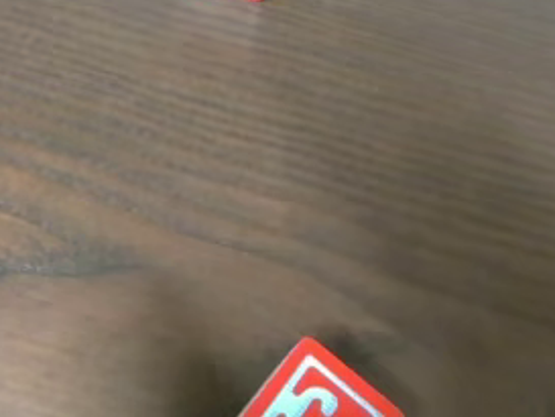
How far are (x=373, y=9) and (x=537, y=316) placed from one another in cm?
12.3

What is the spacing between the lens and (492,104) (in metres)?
0.24

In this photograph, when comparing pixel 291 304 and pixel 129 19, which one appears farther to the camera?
pixel 129 19

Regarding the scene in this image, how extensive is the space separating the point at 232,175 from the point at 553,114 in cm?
12.2

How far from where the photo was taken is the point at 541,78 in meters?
0.25

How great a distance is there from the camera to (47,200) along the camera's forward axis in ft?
0.63

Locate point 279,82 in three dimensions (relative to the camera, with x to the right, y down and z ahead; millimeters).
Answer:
(0, -43, 225)

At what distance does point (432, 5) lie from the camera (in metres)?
0.26

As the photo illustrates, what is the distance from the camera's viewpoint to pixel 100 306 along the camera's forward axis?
18.2 cm

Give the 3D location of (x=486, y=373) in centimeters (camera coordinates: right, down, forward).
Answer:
(6.0, 4.7, 19.6)

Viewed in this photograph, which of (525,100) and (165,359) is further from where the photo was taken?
(525,100)

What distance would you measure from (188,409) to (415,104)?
5.04 inches

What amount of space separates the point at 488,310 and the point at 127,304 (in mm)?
108

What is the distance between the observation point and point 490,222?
0.714 feet

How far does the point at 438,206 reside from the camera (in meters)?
0.22

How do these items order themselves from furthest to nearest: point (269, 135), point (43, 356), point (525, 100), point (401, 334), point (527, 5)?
point (527, 5), point (525, 100), point (269, 135), point (401, 334), point (43, 356)

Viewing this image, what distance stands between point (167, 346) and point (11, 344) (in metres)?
0.04

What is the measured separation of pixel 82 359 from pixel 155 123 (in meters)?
0.08

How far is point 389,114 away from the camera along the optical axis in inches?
9.00

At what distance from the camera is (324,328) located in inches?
7.55

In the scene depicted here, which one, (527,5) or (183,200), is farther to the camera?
(527,5)

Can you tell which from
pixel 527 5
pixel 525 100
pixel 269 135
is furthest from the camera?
pixel 527 5

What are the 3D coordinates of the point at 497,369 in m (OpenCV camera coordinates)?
(0.063, 0.046, 0.197)
